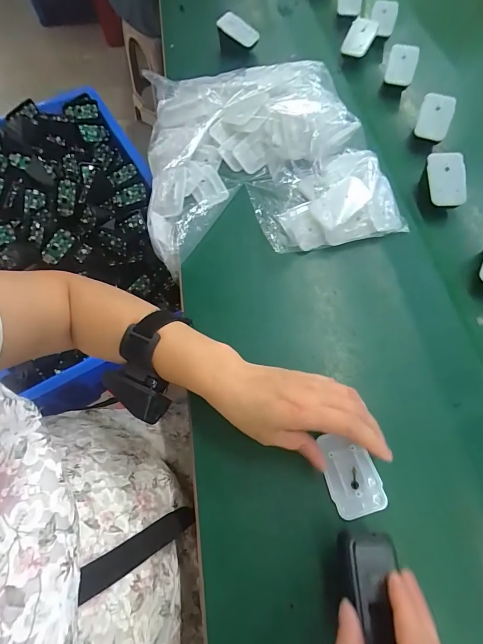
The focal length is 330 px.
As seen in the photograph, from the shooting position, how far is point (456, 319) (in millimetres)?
354

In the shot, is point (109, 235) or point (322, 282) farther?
point (109, 235)

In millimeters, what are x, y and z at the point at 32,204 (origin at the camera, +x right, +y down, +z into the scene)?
(-366, -205, 572)

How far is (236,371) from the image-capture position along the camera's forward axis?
278 mm

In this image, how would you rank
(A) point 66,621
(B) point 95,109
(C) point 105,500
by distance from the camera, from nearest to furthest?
(A) point 66,621, (C) point 105,500, (B) point 95,109

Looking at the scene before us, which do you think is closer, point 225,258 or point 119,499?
point 119,499

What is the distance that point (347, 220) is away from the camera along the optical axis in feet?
1.242

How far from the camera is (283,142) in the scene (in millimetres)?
411

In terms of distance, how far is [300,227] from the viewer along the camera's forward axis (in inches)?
15.23

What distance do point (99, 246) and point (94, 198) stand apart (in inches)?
3.82

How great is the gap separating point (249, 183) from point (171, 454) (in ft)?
1.215

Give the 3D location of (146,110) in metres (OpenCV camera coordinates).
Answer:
(-0.382, -0.855, 1.321)

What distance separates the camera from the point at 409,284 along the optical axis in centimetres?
36.8

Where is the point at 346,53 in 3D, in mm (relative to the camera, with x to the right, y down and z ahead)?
(164, -419, 509)

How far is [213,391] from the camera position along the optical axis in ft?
0.911

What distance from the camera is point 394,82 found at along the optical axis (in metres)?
0.476

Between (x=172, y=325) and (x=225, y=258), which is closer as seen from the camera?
(x=172, y=325)

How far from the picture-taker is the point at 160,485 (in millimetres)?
358

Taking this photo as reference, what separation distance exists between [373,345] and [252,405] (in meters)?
0.157

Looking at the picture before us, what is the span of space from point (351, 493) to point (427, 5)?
944 millimetres

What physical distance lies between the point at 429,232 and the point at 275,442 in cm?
31.6

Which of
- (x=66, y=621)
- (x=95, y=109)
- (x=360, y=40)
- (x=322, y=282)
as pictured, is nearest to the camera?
(x=66, y=621)

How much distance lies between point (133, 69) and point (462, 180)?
1.310m
